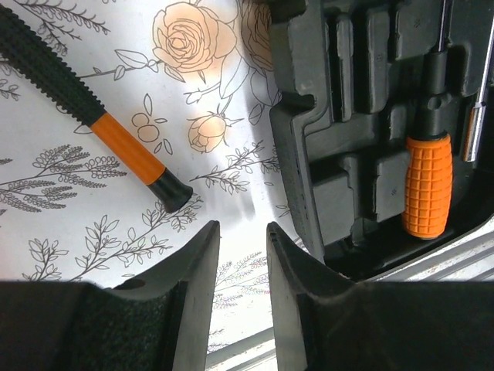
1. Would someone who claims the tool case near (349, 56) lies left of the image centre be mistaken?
Yes
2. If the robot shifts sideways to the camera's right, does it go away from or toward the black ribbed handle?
Away from
